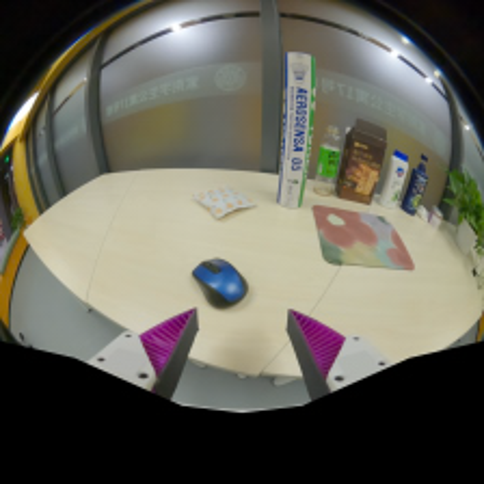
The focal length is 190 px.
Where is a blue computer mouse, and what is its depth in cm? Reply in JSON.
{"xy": [219, 279], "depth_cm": 25.0}
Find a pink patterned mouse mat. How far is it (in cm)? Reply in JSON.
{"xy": [361, 236], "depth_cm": 36.8}
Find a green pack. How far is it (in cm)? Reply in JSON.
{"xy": [331, 160], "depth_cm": 44.0}
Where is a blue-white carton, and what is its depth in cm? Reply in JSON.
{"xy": [394, 182], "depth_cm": 42.3}
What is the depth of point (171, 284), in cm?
28.3
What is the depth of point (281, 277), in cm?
29.5
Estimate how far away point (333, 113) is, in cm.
50.4
